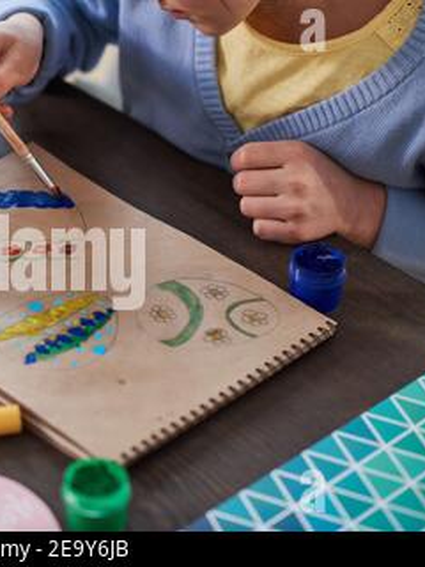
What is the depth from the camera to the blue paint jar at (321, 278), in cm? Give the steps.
Opposite edges: (321, 242), (321, 313)
Physical span across the line of sight ≈ 5.5 cm
Apparent span = 313 − 242 = 71 px
Focal length ≈ 1140 px
Distance = focal length × physical span / apparent span = 1140 × 5.5 / 71 = 88.3 cm
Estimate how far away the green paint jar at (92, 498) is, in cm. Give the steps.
Opposite edges: (96, 457), (96, 531)
Physical span across the line of sight ≈ 4.6 cm
Apparent span = 531 − 457 = 74 px
Distance = focal length × physical span / apparent span = 1140 × 4.6 / 74 = 70.9 cm
